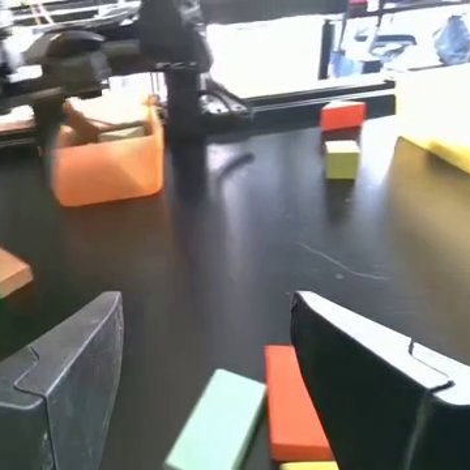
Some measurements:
How far past the fingertips, in the pointing direction, is the red bar seen at (x=295, y=405), in meters? A rough figure will do. Tell me briefly.
Roughly 0.07 m.
Estimate the distance between the fingertips and the mint bar seen at (x=210, y=417). Report lengths in meters. A rough figure will do. Tell me briefly.
Around 0.13 m to the mint bar seen at (x=210, y=417).
In the left-right direction, how far is the red bar seen at (x=295, y=405) from the fingers, in meters? A rough figure will do. Tell me briefly.
0.05 m to the right.
Up-down offset from the TCP line to the red bar seen at (x=295, y=405), per the wrist camera, in meters? A rough figure will do. Answer in a sentence.
I'd say 0.10 m down.
